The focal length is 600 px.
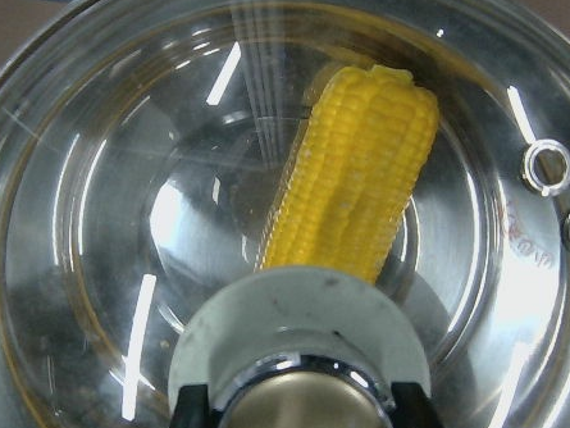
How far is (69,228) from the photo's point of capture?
24.4cm

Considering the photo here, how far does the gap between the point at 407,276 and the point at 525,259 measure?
6.1 cm

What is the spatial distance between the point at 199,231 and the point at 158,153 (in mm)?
46

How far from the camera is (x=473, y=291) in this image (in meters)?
0.267

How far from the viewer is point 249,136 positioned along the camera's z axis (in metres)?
0.275

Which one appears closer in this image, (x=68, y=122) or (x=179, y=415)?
(x=179, y=415)

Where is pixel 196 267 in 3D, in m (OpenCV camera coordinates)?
(-0.044, 0.026, 0.293)

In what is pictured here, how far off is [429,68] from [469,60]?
0.063 ft

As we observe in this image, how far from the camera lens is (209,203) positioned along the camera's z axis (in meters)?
0.286

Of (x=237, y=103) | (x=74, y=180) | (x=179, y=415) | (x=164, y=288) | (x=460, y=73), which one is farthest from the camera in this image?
(x=164, y=288)

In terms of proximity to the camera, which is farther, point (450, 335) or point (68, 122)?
point (450, 335)

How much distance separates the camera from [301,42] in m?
0.221

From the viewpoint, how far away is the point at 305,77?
24.4 centimetres

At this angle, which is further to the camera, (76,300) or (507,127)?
(76,300)

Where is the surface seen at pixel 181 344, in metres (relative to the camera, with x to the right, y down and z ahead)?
(-0.028, 0.035, 0.159)

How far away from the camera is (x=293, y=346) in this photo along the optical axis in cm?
14.3

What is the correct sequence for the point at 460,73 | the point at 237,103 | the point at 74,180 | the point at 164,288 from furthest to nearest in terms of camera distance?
the point at 164,288 > the point at 237,103 > the point at 74,180 > the point at 460,73

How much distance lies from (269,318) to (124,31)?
0.102 metres

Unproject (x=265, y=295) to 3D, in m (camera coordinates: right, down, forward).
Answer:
(-0.005, 0.021, 0.158)

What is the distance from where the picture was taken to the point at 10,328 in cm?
21.6

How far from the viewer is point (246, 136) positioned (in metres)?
0.275

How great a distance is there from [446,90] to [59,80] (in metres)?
0.134
